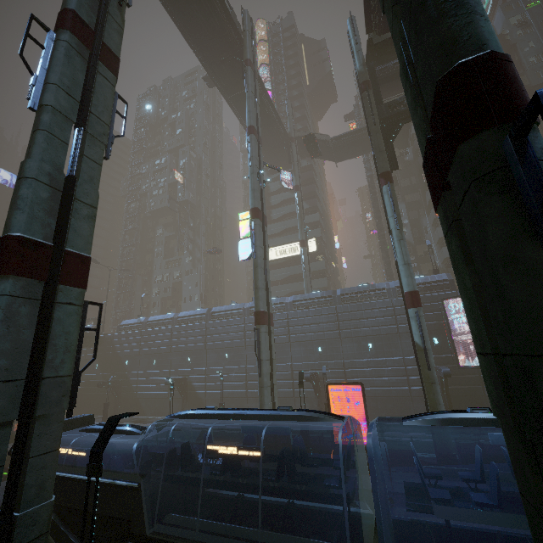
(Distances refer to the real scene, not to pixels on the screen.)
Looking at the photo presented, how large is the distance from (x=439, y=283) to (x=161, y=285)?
5428cm

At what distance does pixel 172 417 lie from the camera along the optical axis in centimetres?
975

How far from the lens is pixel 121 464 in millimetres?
9906

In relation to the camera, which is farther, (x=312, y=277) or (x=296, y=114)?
(x=296, y=114)

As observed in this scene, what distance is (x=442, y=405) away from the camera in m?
15.2

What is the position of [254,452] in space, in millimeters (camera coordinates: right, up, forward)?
(-479, -4993, 7484)

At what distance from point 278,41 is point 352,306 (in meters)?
62.7

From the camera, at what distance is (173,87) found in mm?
79812

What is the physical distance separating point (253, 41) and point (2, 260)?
35.7m

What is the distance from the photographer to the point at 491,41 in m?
3.52

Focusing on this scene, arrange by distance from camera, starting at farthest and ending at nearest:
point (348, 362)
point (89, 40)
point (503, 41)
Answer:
point (503, 41), point (348, 362), point (89, 40)

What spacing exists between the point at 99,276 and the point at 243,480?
275 feet

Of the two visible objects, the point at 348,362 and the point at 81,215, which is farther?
the point at 348,362

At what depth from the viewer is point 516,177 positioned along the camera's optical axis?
9.54 ft

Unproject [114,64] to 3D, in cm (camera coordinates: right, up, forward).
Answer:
(-649, 852, 1120)

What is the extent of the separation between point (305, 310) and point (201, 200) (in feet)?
141

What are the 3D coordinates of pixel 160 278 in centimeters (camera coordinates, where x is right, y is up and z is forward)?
(-2553, -166, 6259)

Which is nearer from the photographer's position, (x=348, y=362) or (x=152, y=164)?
(x=348, y=362)

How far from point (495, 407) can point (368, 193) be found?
71417 millimetres

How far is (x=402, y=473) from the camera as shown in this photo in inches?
610

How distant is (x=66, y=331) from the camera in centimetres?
784

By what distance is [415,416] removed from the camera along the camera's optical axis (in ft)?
23.6

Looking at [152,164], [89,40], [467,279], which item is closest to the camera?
[467,279]
